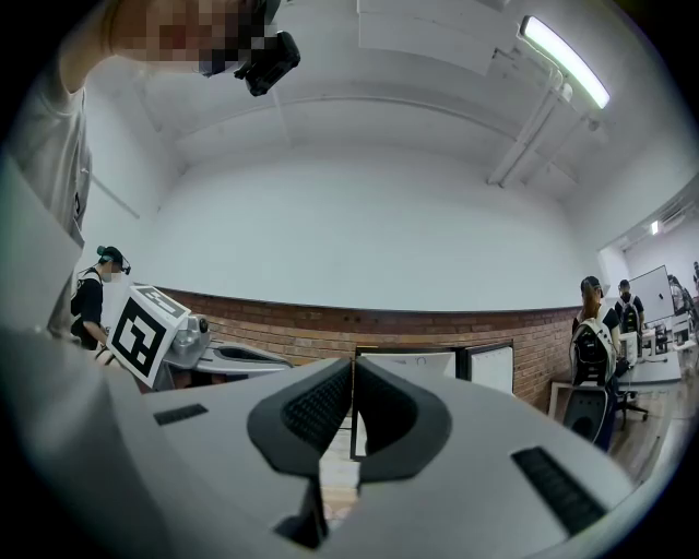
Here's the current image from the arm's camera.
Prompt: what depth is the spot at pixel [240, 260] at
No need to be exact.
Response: 995 mm from the camera.

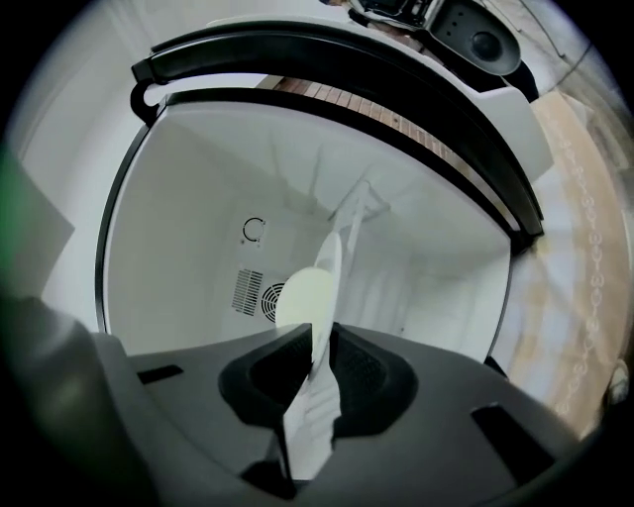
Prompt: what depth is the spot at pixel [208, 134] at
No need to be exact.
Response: 92 mm from the camera.

